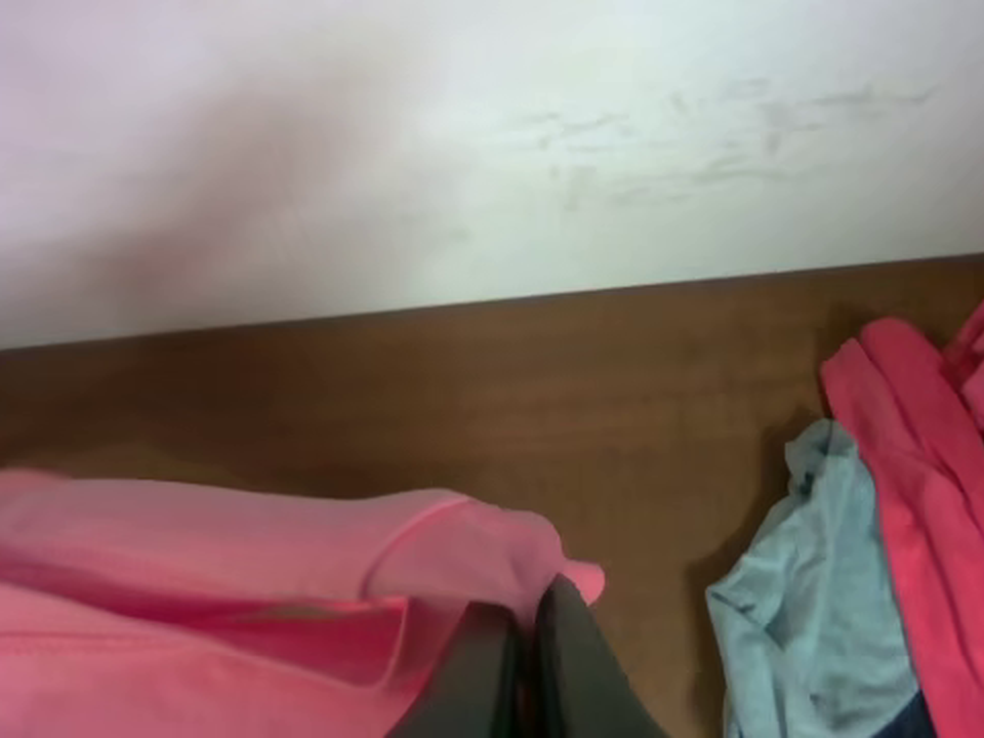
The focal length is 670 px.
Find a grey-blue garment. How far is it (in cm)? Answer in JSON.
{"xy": [802, 603], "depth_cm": 43.8}
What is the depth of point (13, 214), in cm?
49.5
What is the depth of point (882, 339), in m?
0.50
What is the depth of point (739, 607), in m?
0.45
